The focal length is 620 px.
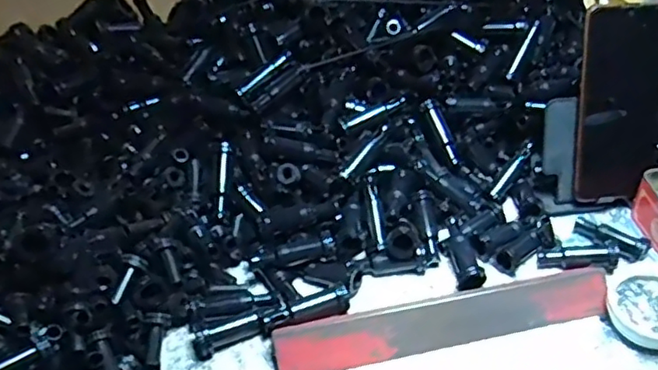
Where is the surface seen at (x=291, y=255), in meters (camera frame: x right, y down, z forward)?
(-0.028, 0.058, 0.508)

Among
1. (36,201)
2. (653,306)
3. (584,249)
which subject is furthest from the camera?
(36,201)

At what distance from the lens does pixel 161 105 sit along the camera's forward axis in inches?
25.51

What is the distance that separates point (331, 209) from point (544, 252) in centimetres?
18.6

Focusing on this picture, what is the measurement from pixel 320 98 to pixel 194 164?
0.438 ft

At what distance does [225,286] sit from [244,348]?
6.0 centimetres

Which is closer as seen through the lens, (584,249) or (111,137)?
(584,249)

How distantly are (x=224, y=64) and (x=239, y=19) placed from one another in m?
0.053

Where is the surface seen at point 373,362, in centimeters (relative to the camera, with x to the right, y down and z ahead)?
(3.3, 13.0, 44.4)

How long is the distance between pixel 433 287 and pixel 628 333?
0.157 meters

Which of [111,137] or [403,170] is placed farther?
[111,137]

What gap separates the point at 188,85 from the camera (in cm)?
65.3

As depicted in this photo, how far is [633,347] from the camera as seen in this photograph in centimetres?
43.1

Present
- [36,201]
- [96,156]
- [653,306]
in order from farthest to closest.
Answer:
[96,156]
[36,201]
[653,306]

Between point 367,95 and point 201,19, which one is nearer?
point 367,95

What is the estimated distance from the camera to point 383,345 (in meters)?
0.447

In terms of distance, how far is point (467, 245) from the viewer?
50.5cm

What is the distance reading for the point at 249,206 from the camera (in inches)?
21.81

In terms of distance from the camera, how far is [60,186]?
578mm

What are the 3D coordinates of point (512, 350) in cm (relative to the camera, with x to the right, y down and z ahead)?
(13.9, 12.5, 44.4)

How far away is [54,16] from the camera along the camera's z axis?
28.84 inches

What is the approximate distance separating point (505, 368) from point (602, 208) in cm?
20.6

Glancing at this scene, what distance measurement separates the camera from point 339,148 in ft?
1.872
